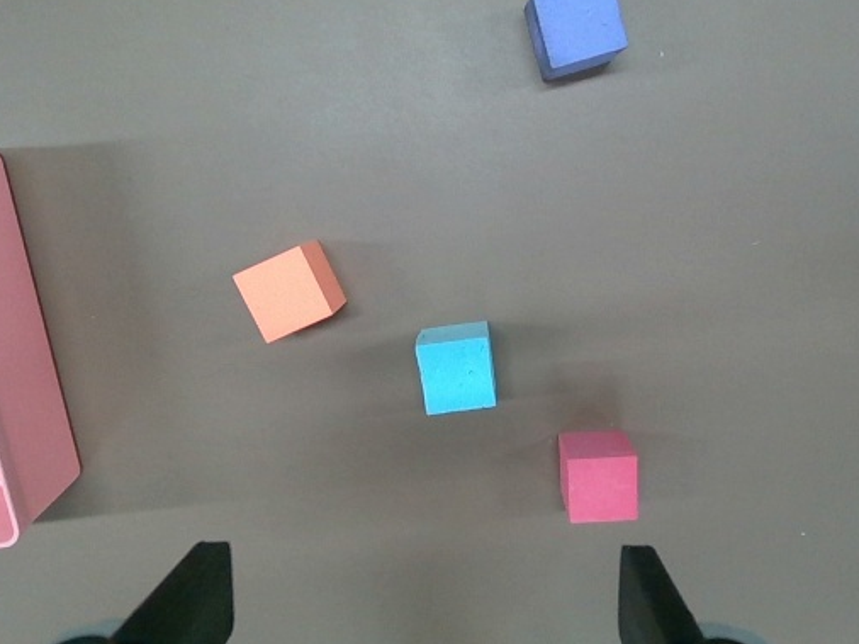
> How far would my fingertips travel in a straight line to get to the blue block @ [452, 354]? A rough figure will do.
About 36cm straight-line.
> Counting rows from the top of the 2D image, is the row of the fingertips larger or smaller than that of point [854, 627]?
The row number is smaller for the fingertips.
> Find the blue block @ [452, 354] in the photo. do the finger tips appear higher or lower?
The finger tips are lower in the photo.
